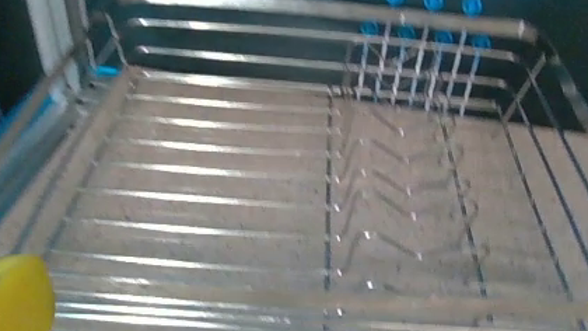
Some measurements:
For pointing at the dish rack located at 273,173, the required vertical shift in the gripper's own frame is down.
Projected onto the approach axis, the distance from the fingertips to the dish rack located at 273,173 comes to 33.1 cm.
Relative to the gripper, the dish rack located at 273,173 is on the left.
